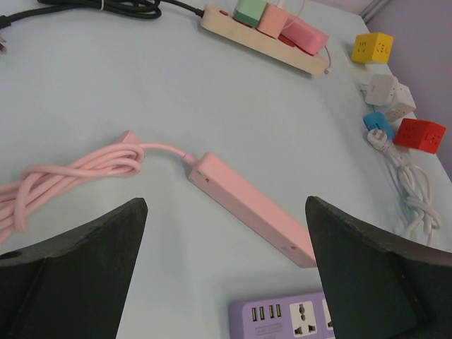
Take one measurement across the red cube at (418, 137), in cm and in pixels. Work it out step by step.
Actual span ≈ 5.8 cm
Edge pixels: (416, 148), (423, 120)
Span in pixels = sqrt((423 - 416)^2 + (148 - 120)^2) = 29 px
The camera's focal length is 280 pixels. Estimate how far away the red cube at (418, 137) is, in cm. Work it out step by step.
Distance from the camera = focal length * actual span / span in pixels = 280 * 5.8 / 29 = 56.0 cm
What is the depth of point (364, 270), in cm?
8.8
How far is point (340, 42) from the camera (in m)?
0.68
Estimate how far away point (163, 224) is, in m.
0.31
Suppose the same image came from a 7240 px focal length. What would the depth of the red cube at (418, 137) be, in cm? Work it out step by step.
Distance from the camera = focal length * actual span / span in pixels = 7240 * 5.8 / 29 = 1448.0 cm
